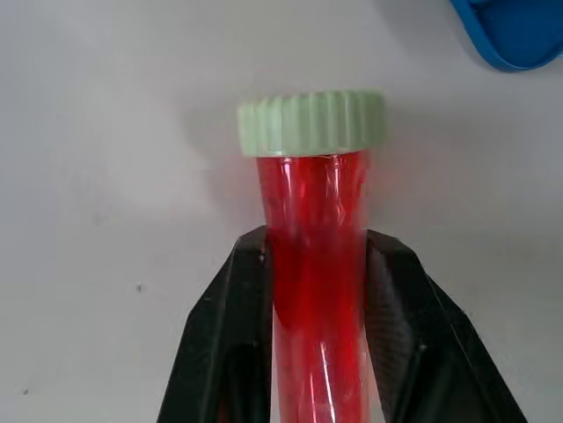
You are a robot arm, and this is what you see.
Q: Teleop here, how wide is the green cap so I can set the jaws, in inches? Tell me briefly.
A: Roughly 0.5 inches.
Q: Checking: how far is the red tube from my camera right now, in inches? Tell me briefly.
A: About 3.1 inches.
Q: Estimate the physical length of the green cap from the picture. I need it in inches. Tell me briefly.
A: About 1.4 inches, I think.
